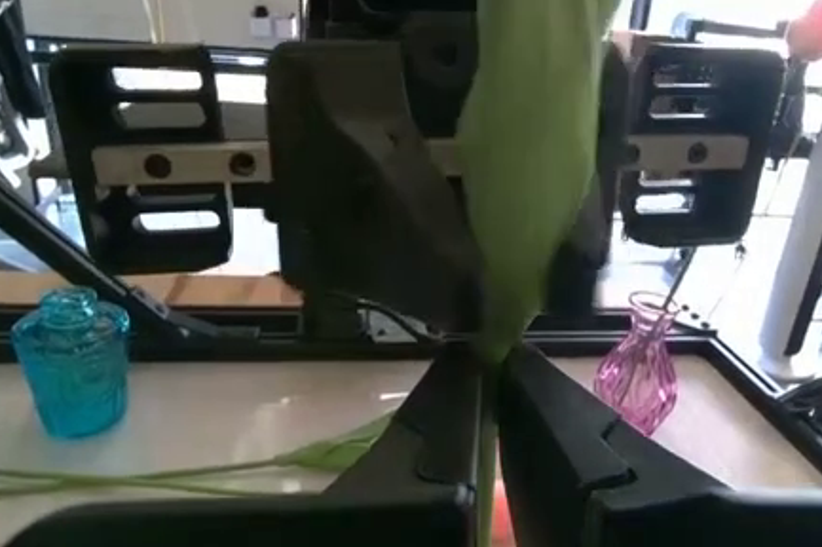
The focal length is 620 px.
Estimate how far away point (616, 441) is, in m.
0.069
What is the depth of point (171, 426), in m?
0.444
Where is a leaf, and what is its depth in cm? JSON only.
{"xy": [536, 111], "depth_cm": 8.8}
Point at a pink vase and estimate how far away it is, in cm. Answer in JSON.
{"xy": [644, 361], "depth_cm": 45.8}
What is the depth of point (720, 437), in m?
0.488
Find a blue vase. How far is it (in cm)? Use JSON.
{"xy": [73, 361], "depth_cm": 40.2}
